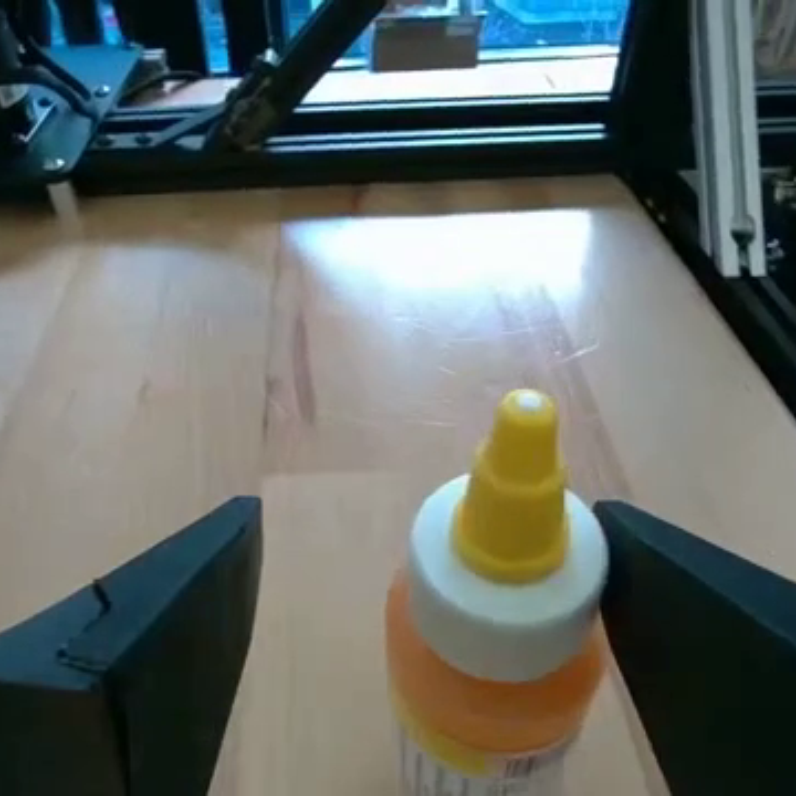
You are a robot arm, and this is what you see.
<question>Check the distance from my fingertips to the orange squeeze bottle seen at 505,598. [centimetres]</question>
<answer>2.1 centimetres</answer>
